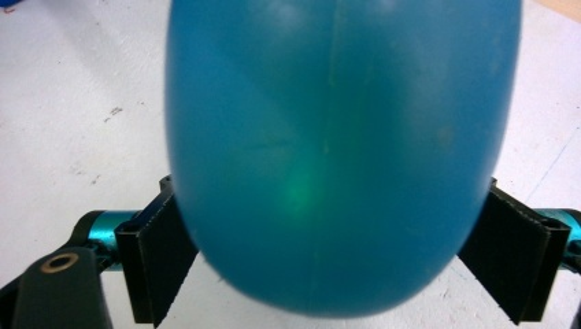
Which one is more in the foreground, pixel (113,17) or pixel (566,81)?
pixel (566,81)
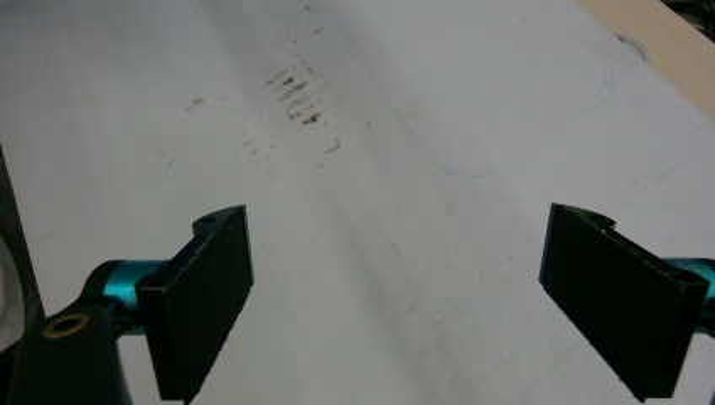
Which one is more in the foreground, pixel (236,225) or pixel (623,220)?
pixel (236,225)
